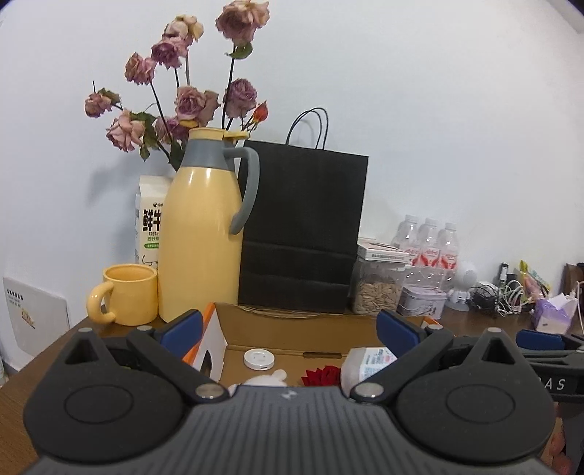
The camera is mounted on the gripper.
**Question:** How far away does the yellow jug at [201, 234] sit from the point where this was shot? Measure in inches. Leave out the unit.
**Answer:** 14.7

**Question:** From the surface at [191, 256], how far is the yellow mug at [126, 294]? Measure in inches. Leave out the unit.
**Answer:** 4.7

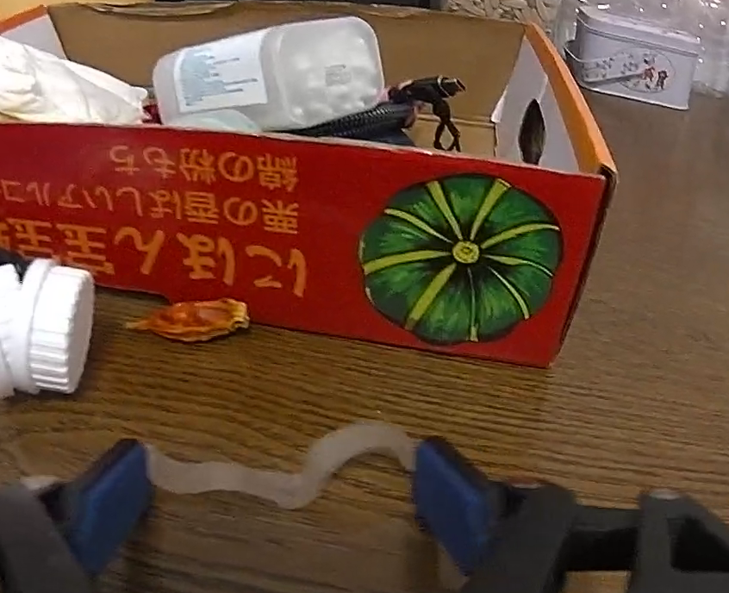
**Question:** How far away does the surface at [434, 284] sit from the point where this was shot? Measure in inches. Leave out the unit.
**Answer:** 7.5

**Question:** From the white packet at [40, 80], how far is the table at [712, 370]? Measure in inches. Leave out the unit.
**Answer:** 11.5

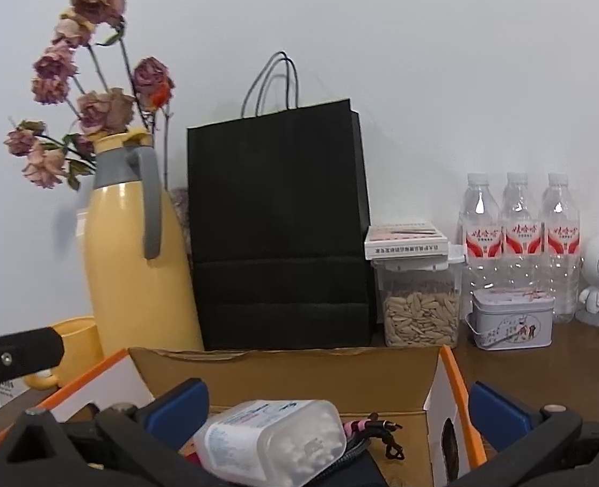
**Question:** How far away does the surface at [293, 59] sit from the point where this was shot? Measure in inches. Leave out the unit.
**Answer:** 23.6

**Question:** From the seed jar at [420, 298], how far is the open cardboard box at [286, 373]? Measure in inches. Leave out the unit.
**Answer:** 8.1

